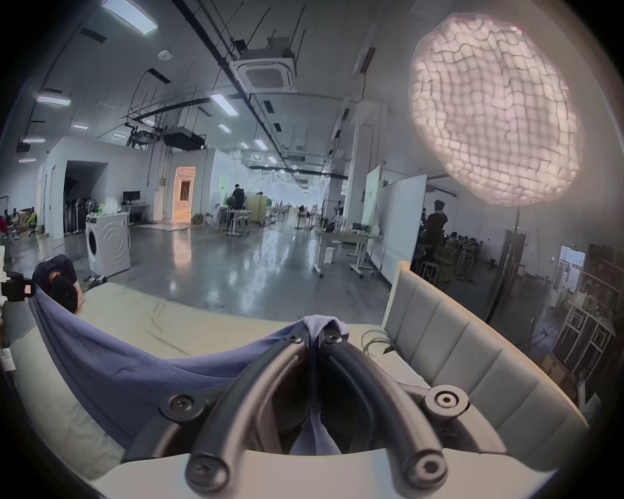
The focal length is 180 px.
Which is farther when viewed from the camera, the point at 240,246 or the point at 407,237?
the point at 240,246

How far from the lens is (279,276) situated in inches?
111.72

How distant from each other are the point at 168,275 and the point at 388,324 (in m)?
2.83

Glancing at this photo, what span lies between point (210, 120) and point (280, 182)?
3780mm

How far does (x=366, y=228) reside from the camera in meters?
3.58

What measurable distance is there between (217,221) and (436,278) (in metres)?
6.61

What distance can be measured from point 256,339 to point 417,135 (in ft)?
25.28

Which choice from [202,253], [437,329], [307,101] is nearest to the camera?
[437,329]

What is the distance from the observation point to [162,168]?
524.9 cm

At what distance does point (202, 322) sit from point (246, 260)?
105.42 inches

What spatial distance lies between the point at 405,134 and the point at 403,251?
534.4cm

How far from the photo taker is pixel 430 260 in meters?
3.31

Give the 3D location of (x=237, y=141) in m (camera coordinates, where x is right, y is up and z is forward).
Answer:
(-3.129, 4.534, 6.510)

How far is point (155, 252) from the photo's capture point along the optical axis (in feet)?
9.62

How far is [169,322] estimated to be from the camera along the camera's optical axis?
0.71m

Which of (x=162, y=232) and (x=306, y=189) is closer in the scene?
(x=162, y=232)

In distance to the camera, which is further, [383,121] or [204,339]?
[383,121]

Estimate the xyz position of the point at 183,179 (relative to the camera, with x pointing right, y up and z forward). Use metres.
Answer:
(-5.215, 2.861, 5.990)

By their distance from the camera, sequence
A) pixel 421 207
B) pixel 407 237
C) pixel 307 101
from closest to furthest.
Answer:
pixel 421 207 → pixel 407 237 → pixel 307 101

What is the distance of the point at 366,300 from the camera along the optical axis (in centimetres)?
234.9

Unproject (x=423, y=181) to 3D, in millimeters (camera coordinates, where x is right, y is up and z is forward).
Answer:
(1532, 941, 2133)

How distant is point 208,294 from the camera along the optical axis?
1957mm

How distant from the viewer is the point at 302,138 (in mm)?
6793
